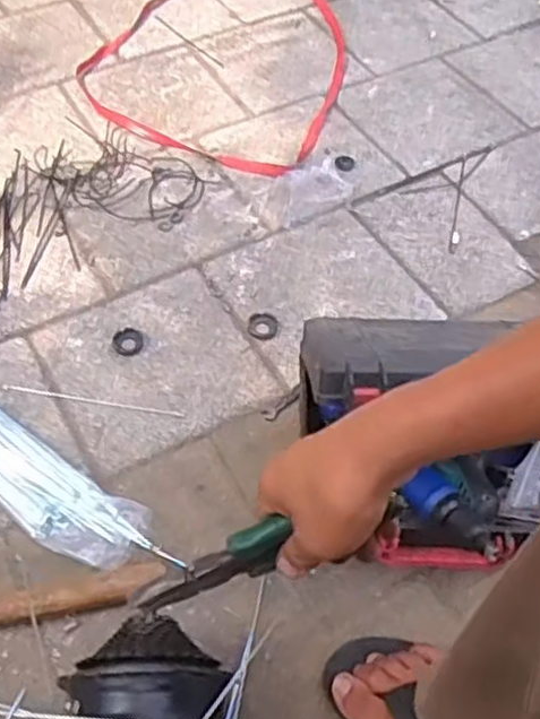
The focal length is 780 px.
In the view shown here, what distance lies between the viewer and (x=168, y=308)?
99.8 cm

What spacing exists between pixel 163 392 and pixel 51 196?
37.6 centimetres

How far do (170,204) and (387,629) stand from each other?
632 millimetres

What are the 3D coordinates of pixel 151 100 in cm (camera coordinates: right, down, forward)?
(-19.1, -41.7, 122.1)

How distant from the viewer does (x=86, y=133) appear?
46.34 inches

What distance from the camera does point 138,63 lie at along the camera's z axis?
128.4 cm

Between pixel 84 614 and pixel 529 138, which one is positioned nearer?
pixel 84 614

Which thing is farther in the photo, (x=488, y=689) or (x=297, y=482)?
(x=488, y=689)

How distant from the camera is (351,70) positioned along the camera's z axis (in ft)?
4.27

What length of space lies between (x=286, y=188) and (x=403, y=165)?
0.20 metres

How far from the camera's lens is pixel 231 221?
3.563 feet

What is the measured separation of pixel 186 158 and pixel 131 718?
806 mm

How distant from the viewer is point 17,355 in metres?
0.95

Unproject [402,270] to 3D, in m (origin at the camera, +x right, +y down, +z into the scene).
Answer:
(0.180, -0.121, 1.060)

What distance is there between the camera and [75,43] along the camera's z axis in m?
1.30

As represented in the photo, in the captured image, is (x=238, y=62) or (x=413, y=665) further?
(x=238, y=62)

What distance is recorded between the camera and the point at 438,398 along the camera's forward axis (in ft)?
1.41

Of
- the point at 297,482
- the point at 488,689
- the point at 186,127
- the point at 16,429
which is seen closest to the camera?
the point at 297,482

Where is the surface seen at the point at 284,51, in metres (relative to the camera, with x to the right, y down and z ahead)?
(0.025, -0.531, 1.318)

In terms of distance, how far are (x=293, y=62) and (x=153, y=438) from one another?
744 millimetres

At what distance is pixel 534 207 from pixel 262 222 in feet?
1.31

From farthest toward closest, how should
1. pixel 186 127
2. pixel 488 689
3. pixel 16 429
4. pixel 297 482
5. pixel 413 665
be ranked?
pixel 186 127 → pixel 16 429 → pixel 413 665 → pixel 488 689 → pixel 297 482

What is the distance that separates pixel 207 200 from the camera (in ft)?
3.65
